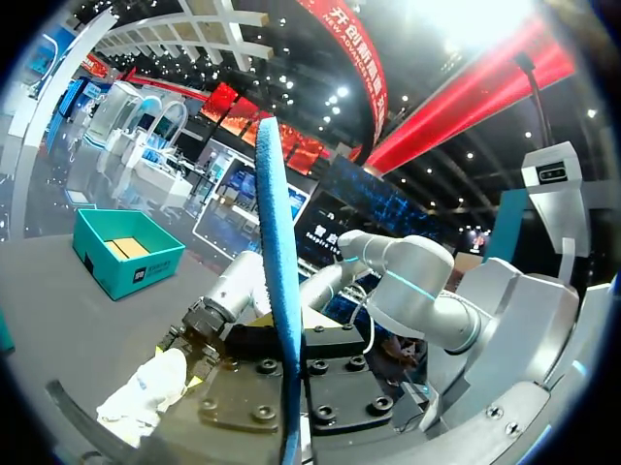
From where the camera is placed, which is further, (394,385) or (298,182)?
(298,182)

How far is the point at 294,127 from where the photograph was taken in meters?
6.050

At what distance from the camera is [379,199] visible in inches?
96.96

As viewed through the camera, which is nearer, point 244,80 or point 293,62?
point 293,62

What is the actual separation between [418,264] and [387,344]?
3320 millimetres

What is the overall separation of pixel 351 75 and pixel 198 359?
5.204 m

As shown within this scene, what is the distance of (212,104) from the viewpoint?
17.363ft

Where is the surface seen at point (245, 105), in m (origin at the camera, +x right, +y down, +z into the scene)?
(-1.866, -4.137, 5.595)

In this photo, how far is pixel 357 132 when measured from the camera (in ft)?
17.467

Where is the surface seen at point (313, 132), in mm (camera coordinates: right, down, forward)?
(341, -3198, 6045)

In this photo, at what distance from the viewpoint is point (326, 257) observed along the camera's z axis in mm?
2416

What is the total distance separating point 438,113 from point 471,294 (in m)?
4.101

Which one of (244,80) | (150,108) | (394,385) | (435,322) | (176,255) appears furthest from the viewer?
(244,80)

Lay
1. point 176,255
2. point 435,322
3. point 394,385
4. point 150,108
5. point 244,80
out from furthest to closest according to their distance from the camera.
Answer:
point 244,80 → point 150,108 → point 394,385 → point 176,255 → point 435,322

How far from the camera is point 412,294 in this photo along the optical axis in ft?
1.002

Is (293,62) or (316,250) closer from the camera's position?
(316,250)

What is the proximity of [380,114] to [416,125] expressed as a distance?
3.438ft

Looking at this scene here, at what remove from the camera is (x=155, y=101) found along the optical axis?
3.587 m

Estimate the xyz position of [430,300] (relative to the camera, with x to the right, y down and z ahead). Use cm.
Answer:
(22.7, 12.3, 30.1)

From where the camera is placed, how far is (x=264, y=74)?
460.1 cm

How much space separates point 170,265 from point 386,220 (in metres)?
2.447

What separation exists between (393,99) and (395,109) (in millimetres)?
364

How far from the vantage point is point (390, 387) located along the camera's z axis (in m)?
1.798
